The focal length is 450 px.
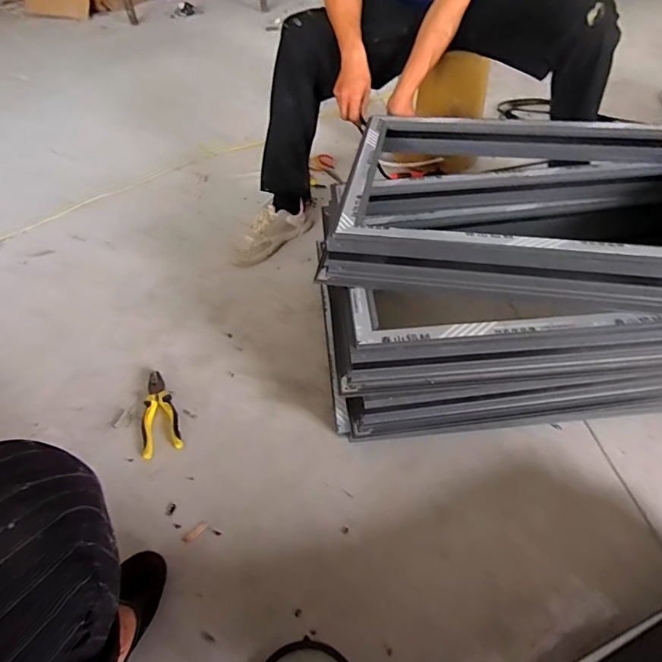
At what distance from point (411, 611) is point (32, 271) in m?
1.157

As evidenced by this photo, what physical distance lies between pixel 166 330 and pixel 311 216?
51.6cm

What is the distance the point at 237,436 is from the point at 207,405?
0.101 m

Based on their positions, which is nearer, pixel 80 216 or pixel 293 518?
pixel 293 518

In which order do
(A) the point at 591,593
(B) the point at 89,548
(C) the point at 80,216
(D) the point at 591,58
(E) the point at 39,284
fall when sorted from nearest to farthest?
(B) the point at 89,548, (A) the point at 591,593, (D) the point at 591,58, (E) the point at 39,284, (C) the point at 80,216

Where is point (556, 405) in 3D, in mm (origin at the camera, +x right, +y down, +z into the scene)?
(381, 125, 756)

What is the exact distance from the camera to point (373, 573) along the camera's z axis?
65.3cm

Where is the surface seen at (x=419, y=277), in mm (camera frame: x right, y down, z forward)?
(143, -87, 725)

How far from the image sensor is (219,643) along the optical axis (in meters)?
0.606

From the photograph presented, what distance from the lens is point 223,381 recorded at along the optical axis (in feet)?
2.986

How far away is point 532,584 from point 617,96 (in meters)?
2.063

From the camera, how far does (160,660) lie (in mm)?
593

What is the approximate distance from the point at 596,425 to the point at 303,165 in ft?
2.927

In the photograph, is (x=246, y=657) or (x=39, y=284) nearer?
(x=246, y=657)

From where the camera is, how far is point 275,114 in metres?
1.122

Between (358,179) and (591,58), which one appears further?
(591,58)

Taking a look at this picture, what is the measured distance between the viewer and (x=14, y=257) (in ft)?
3.925

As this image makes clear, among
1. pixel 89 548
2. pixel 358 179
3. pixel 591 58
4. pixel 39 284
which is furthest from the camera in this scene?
pixel 39 284

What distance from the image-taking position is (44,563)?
276 mm

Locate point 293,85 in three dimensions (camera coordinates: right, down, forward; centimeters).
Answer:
(-9.2, -60.1, 109.7)

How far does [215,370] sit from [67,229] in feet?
2.371

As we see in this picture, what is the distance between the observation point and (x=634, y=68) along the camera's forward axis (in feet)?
6.062

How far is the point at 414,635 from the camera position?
0.597 metres
